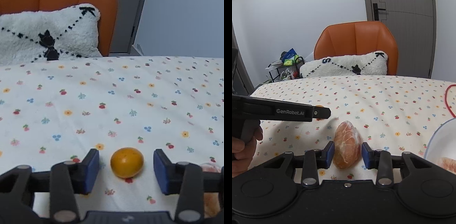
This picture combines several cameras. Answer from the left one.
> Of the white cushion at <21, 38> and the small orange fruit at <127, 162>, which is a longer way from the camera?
The white cushion
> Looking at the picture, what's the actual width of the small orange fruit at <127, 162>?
1.0 inches
